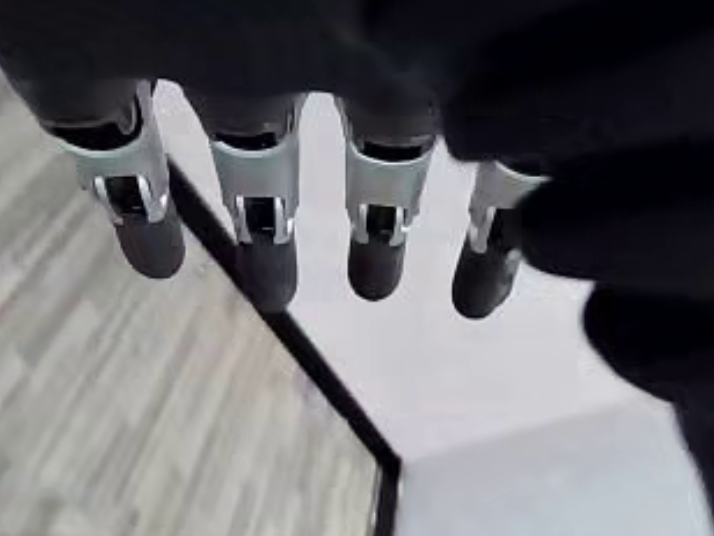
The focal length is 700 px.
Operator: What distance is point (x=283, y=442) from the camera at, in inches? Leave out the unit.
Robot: 44.6
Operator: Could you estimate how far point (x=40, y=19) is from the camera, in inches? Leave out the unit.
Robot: 4.0
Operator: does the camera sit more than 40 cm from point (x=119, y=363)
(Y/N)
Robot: Y
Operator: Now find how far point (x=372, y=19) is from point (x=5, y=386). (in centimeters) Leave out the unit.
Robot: 78.2
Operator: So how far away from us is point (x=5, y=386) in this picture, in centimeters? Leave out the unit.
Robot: 74.8
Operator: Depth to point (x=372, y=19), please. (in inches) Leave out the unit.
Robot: 2.9
